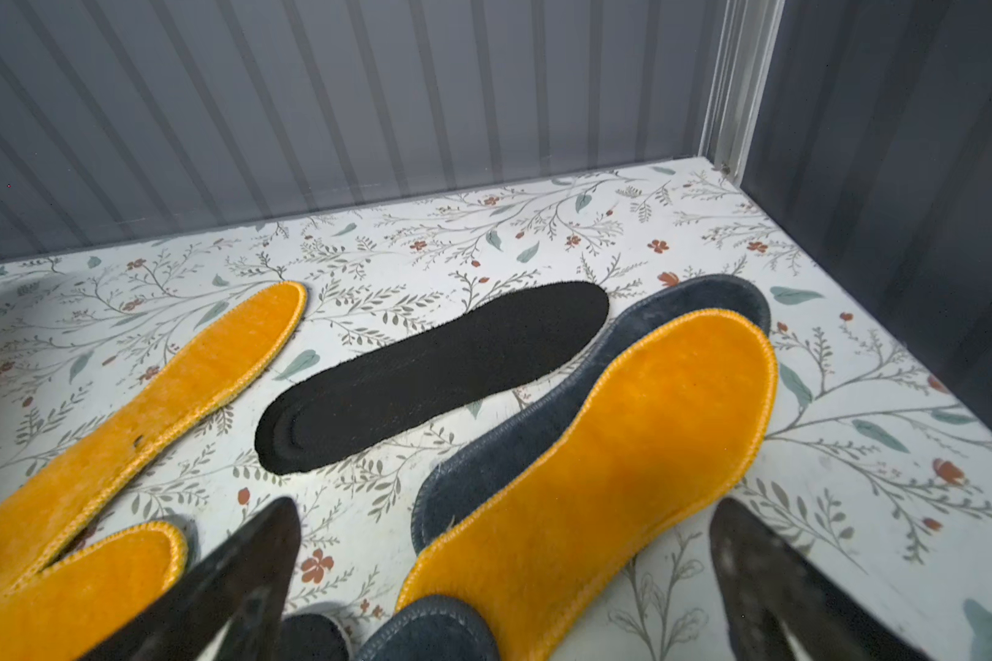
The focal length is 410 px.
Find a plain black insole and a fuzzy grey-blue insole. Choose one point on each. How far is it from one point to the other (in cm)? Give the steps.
Plain black insole: at (435, 370), depth ~ 26.6 cm
Fuzzy grey-blue insole: at (671, 302), depth ~ 28.8 cm
Gap across the image ~ 16.6 cm
Depth gap = 28.8 - 26.6 = 2.2 cm
Total distance = sqrt(gap across the image**2 + depth gap**2) = sqrt(16.6**2 + 2.2**2) = 16.7 cm
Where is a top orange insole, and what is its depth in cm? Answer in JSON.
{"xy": [606, 453], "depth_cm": 20.6}
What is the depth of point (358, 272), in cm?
36.3
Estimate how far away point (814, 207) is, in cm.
35.9
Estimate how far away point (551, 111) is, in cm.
44.6
